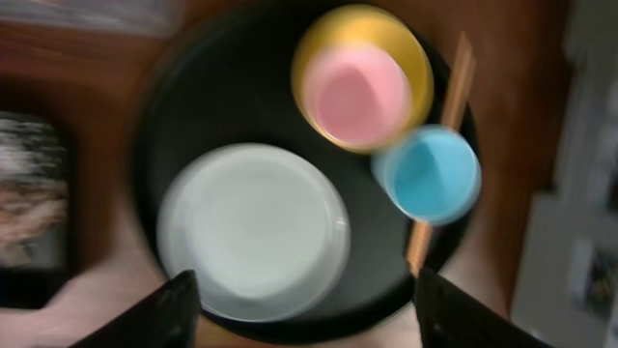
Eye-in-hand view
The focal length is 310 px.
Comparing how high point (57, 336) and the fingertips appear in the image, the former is lower.
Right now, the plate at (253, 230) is 25.4 centimeters from the gripper tips.
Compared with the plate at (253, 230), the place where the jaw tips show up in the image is lower.
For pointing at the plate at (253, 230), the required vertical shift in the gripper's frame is down.
